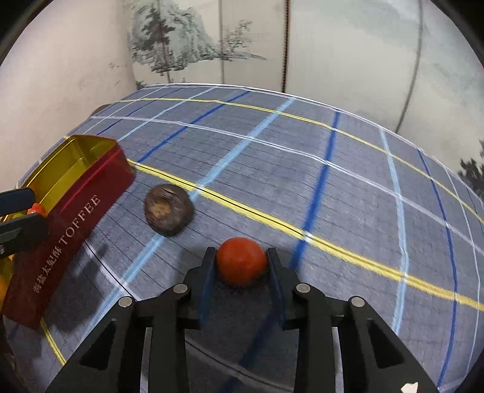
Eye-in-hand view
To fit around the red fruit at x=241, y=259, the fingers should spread 0.029 m.
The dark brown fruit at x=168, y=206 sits 0.131 m from the camera.
